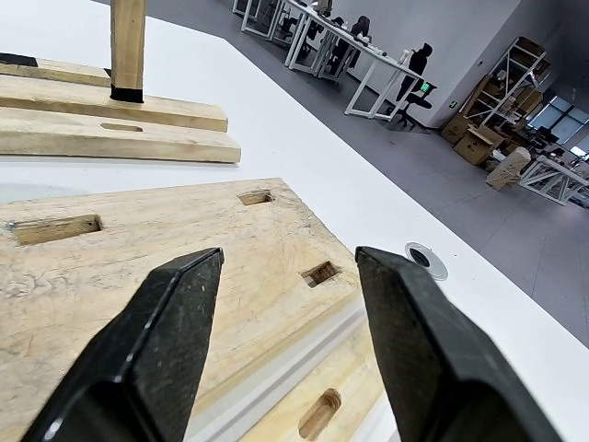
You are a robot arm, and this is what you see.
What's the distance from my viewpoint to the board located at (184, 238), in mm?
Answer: Approximately 178 millimeters.
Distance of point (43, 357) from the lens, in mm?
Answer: It's 110 millimeters away.
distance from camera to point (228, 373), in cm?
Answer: Its depth is about 13.5 centimeters.
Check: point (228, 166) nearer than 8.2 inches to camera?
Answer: No
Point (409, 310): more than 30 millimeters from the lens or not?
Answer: Yes
